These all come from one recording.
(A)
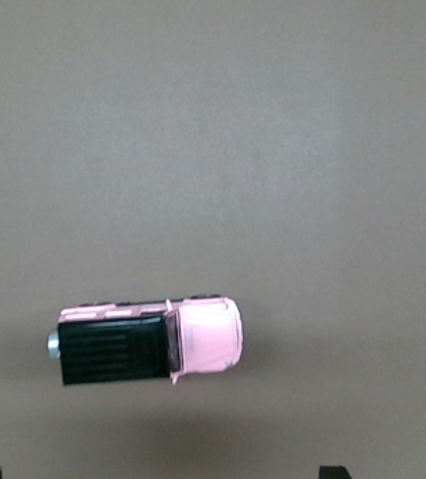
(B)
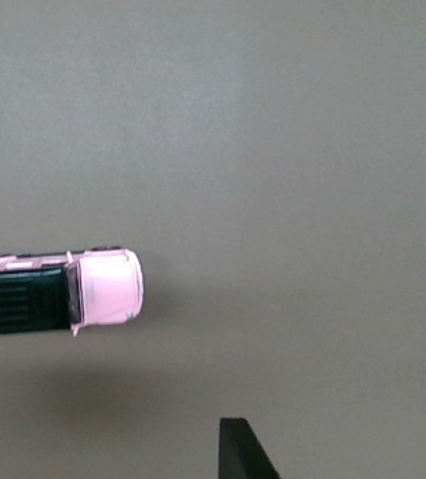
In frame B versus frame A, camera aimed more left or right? right
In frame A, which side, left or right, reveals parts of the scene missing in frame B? left
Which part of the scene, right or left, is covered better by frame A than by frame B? left
